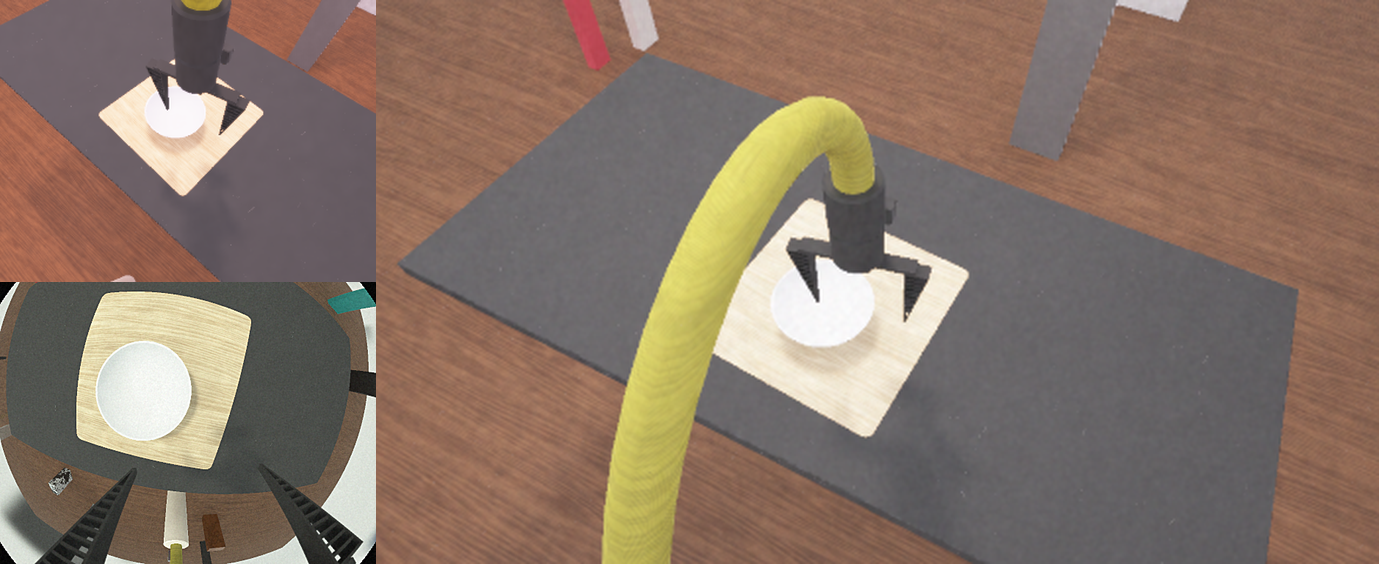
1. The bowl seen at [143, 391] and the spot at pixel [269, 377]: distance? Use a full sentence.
The real-world distance between the bowl seen at [143, 391] and the spot at pixel [269, 377] is approximately 24.0 centimetres.
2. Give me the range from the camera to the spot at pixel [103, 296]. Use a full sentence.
The camera sees the spot at pixel [103, 296] at a depth of 15.9 centimetres.
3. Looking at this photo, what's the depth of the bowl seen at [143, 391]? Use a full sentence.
From the lens, the bowl seen at [143, 391] is about 22.2 centimetres away.
